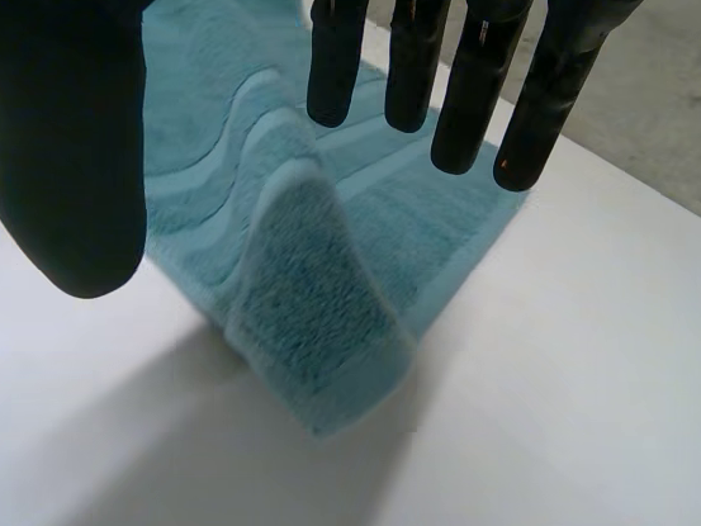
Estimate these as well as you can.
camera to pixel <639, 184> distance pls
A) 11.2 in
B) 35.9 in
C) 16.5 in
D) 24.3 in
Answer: D) 24.3 in
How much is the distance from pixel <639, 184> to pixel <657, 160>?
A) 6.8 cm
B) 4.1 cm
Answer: B) 4.1 cm
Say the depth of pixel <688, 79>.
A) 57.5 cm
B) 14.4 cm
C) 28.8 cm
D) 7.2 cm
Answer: A) 57.5 cm
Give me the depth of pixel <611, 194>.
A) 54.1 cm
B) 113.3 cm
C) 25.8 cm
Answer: A) 54.1 cm
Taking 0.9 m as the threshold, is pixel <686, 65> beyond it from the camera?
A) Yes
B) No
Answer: B) No
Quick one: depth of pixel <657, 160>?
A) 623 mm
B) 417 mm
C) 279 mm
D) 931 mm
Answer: A) 623 mm
